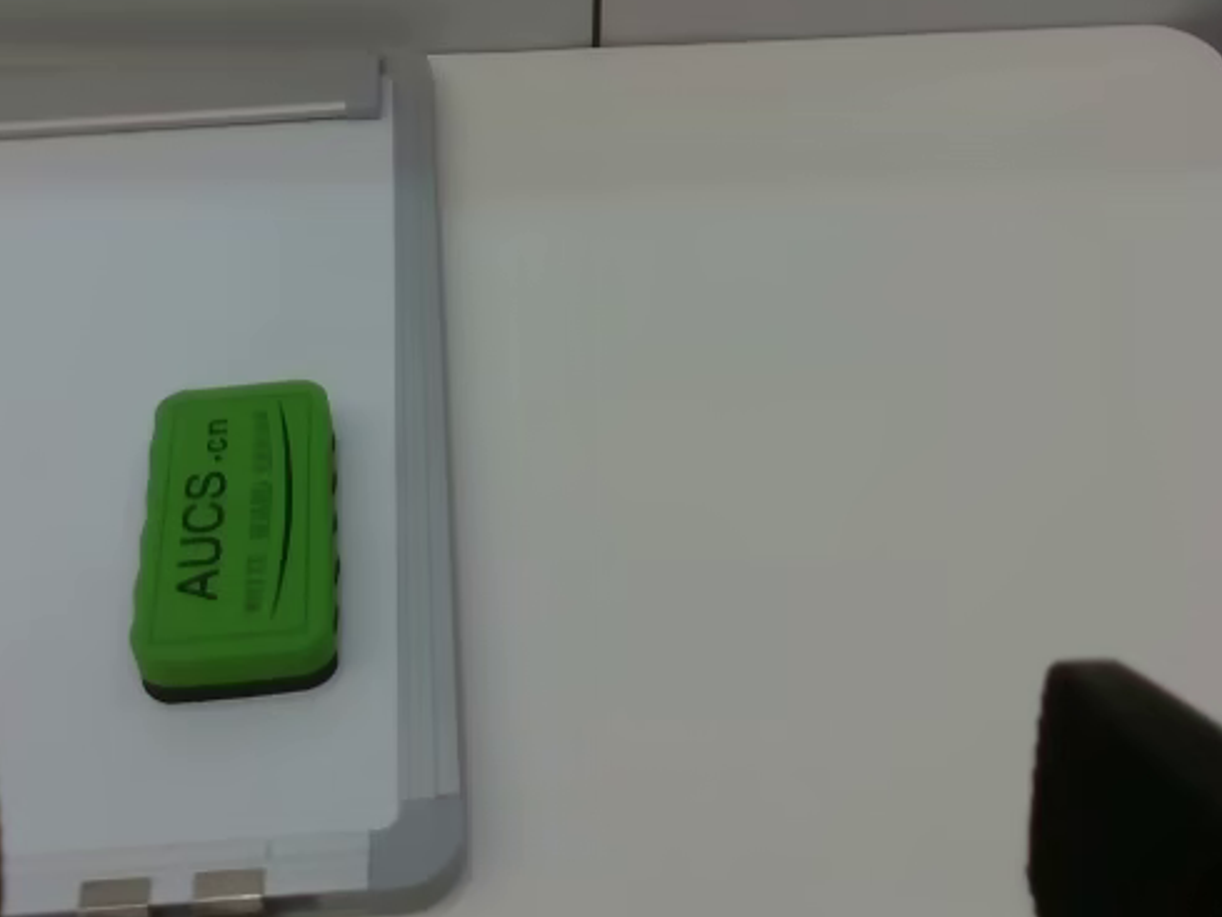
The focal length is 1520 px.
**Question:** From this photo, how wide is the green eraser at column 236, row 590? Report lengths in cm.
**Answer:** about 5.6 cm

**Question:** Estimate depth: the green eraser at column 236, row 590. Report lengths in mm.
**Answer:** about 434 mm

